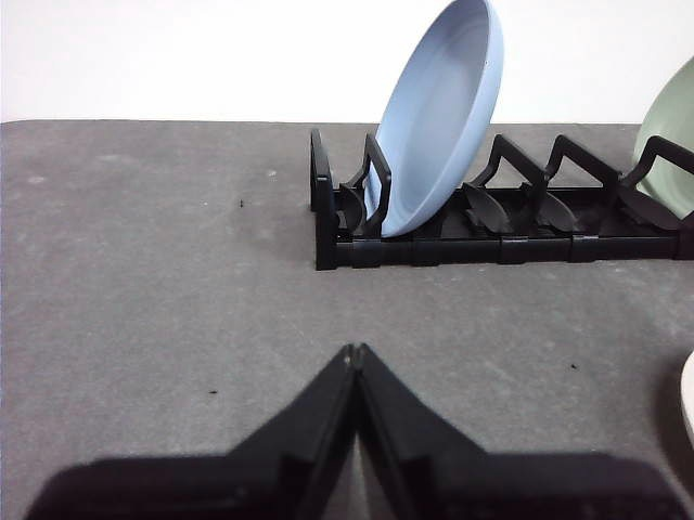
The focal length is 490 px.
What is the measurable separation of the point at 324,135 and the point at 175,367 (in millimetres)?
444

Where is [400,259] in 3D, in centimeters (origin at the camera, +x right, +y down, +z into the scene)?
(3.7, -0.1, 39.8)

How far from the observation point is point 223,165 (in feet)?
1.830

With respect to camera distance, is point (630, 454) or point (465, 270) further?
point (465, 270)

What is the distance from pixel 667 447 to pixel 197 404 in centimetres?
25.2

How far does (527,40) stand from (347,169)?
1.134 ft

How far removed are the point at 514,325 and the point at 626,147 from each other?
476 mm

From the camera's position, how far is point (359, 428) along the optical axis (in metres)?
0.114

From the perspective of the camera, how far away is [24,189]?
0.478 meters

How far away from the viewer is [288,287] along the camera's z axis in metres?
0.366

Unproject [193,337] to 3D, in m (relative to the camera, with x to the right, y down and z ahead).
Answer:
(-0.103, 0.049, 0.315)

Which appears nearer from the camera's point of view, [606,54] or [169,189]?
[169,189]

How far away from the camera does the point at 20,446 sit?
0.242 m

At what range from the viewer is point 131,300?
0.343m

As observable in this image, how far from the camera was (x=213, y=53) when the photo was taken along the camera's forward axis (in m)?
0.653

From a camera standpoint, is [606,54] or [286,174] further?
[606,54]

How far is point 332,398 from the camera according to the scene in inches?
3.89

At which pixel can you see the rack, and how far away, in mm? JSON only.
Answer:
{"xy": [434, 244], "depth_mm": 396}
